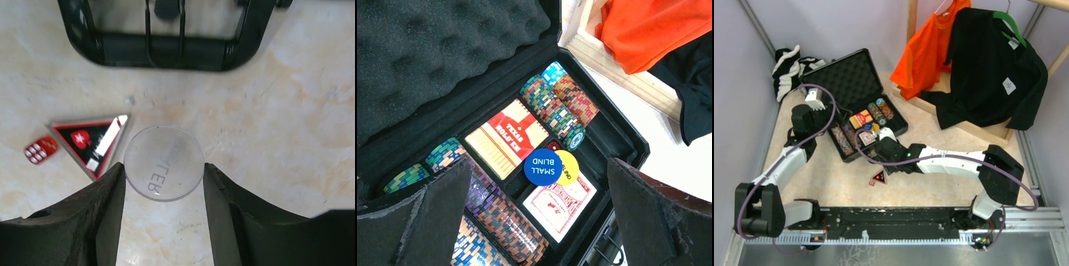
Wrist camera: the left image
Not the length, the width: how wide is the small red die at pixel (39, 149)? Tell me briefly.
About 0.6 inches, judging by the image.
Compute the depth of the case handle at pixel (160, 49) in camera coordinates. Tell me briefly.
Around 6.8 inches.
